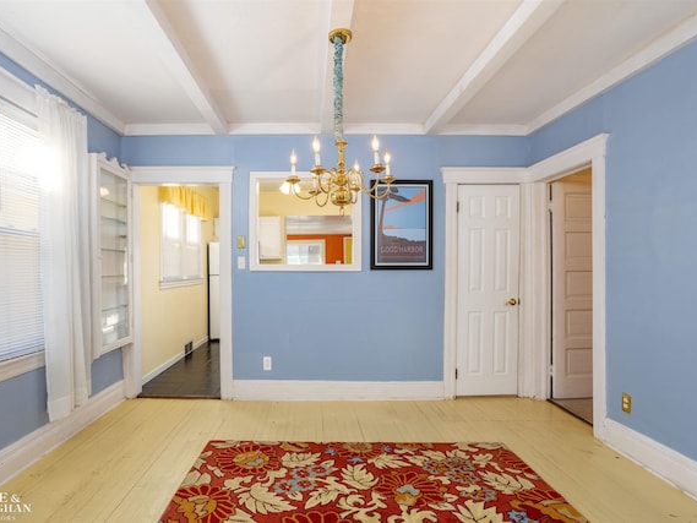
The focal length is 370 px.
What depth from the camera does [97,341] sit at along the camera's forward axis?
9.15ft

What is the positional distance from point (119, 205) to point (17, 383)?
165 cm

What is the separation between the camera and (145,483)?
82.9 inches

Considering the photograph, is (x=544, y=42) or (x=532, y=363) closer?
(x=544, y=42)

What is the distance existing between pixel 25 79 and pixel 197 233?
332 cm

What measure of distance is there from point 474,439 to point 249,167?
9.68 feet

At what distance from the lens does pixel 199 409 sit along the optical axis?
3176 mm

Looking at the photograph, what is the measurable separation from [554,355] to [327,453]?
2307 mm

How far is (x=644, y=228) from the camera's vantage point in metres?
2.32

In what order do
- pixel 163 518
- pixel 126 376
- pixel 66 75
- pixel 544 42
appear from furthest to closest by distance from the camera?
pixel 126 376 > pixel 66 75 > pixel 544 42 > pixel 163 518

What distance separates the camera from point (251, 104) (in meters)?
3.01

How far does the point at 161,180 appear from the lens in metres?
3.42

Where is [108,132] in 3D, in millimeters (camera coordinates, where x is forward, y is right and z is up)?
(3204, -2087, 1119)

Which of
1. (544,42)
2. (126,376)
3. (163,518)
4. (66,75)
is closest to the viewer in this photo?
(163,518)

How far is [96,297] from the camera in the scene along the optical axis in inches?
110

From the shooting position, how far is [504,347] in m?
3.50

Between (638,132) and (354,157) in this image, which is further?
(354,157)

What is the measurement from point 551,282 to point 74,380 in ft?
12.8

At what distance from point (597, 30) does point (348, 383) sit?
123 inches

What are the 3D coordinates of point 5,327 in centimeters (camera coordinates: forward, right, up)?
(213, -198, -38)

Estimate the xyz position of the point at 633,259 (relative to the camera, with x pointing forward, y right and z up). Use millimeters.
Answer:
(2397, 1854, 16)

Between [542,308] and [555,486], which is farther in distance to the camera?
[542,308]

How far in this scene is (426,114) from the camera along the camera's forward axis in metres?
3.22
